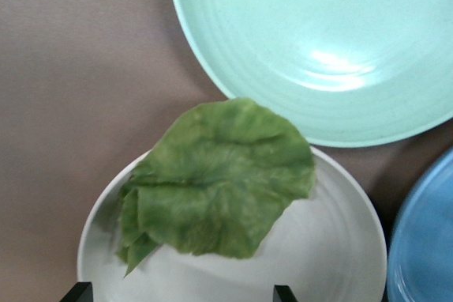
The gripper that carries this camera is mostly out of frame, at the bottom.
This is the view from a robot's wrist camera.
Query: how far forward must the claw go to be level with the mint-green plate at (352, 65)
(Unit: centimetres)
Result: about 2.3 cm
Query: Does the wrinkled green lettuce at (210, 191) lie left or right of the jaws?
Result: right
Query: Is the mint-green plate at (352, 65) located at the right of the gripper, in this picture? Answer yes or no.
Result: yes
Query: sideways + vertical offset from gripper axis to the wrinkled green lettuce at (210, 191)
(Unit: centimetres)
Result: right by 1.5 cm, then up by 5.5 cm
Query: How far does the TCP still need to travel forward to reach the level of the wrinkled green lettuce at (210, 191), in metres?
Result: about 0.025 m
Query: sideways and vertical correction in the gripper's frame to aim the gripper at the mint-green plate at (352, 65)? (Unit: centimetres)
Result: right by 9.7 cm, then up by 12.9 cm
